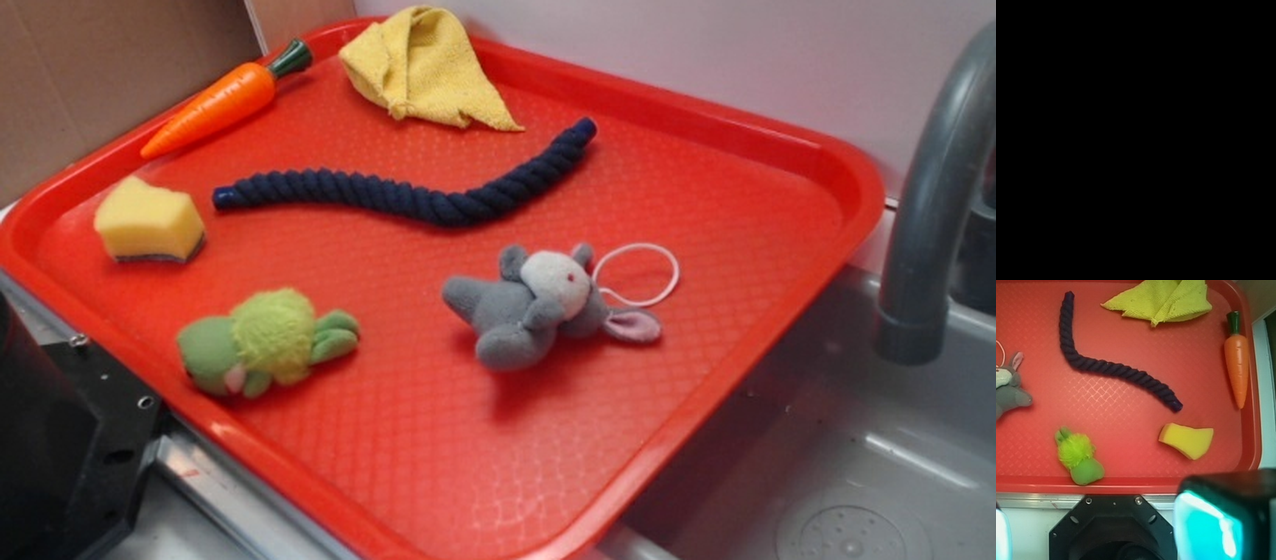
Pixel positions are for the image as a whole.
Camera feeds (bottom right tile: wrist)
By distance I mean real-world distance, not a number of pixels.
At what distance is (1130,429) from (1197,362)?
0.129 m

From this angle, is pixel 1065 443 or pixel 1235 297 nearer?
pixel 1065 443

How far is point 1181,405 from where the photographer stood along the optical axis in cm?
30.2

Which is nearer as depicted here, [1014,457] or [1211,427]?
[1014,457]

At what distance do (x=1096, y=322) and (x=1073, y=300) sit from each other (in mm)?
45

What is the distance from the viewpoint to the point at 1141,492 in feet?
0.920

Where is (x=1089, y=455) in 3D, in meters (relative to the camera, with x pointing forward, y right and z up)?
(0.259, -0.052, -0.041)

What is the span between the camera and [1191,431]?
298mm

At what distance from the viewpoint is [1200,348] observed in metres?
0.329

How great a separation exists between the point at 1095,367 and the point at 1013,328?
12.3cm

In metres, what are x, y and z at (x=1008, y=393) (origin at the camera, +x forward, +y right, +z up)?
(0.240, -0.142, 0.031)

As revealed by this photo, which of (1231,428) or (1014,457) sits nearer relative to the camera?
(1014,457)

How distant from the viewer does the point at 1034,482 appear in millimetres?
258

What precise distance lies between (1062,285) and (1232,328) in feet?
0.774

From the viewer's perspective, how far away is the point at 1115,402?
0.295 metres

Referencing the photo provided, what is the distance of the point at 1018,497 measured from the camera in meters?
0.258

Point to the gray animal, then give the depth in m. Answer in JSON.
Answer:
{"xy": [1004, 389], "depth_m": 0.239}

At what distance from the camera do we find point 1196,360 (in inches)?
12.82
